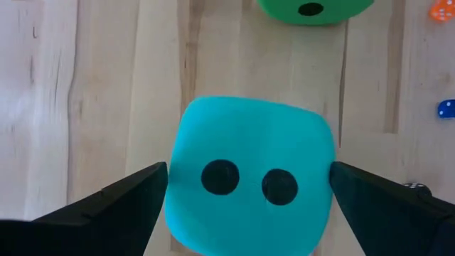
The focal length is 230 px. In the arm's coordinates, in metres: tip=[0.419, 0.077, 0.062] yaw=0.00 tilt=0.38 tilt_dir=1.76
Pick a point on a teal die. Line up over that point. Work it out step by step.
Teal die: at (249, 178)
Where the gripper would land: (250, 170)
Gap right in the image ≈ -0.001 m
Gap up in the image ≈ -0.003 m
Image right, in the arm's axes = (cos(yaw), sin(yaw)) = (cos(0.00), sin(0.00)) = (1.000, 0.000)
Image up, in the arm's axes = (-sin(yaw), cos(yaw)) = (0.000, 1.000)
Move = gap right × image right + gap up × image up = -0.001 × (1.000, 0.000) + (-0.003) × (0.000, 1.000) = (-0.001, -0.003) m
New position = tip + move = (0.419, 0.077) + (-0.001, -0.003) = (0.418, 0.074) m
Length of the move = √((-0.001)² + (-0.003)²) = 0.003 m
Already lined up (within 0.02 m)? 0.003 < 0.02, so yes
